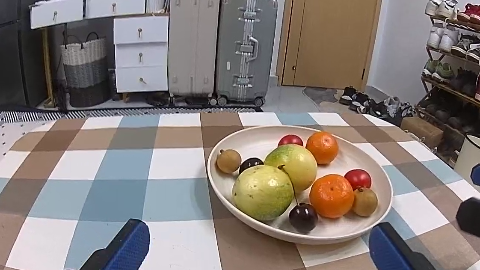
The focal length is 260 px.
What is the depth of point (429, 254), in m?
0.20
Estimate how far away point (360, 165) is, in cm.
31.0
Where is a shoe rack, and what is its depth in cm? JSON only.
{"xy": [475, 57], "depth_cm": 99.2}
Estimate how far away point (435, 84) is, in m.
1.35
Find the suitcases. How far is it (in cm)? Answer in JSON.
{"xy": [247, 42], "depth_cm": 150.1}
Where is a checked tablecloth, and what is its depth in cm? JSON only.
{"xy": [95, 177], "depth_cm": 25.3}
